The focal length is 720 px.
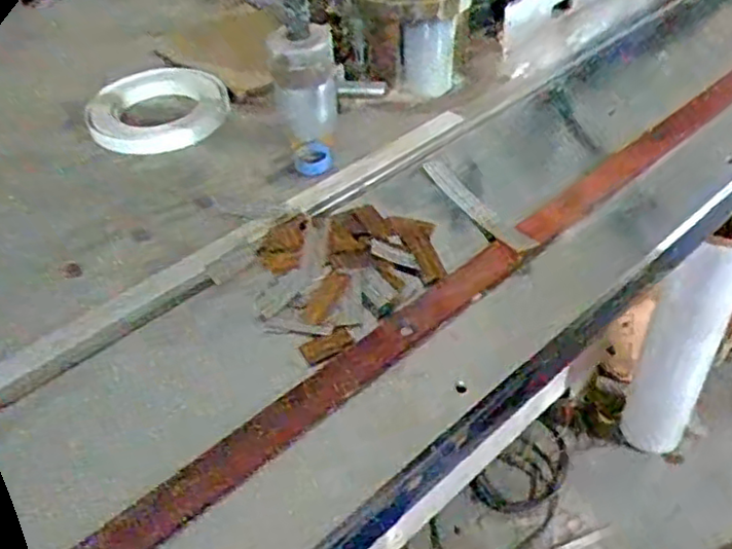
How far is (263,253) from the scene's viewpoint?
56.5cm

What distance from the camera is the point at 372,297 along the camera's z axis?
0.52 metres

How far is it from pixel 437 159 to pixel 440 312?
21.0 cm

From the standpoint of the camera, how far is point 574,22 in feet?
2.76

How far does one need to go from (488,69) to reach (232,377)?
1.472 feet

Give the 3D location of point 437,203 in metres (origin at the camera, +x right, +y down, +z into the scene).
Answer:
(0.060, -0.060, 0.603)

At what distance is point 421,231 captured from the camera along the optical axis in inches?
22.67

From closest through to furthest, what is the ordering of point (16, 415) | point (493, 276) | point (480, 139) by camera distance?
point (16, 415)
point (493, 276)
point (480, 139)

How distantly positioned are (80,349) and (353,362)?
19.1cm

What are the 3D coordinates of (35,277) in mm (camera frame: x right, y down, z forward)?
(-241, 2, 524)

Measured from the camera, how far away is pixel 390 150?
65.7cm

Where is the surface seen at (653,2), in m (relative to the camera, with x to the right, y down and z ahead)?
(0.365, -0.345, 0.912)

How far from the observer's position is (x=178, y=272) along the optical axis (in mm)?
556

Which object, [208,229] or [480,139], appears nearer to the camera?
[208,229]

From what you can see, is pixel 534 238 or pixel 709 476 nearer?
pixel 534 238

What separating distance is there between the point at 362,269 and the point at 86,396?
0.21m

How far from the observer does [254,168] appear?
62.3cm

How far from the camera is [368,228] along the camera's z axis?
56.8cm

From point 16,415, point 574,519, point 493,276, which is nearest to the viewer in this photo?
point 16,415

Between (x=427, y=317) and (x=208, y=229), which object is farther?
(x=208, y=229)

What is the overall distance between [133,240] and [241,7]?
1.305ft

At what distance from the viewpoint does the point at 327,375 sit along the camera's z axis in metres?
0.48

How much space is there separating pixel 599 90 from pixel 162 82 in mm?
457
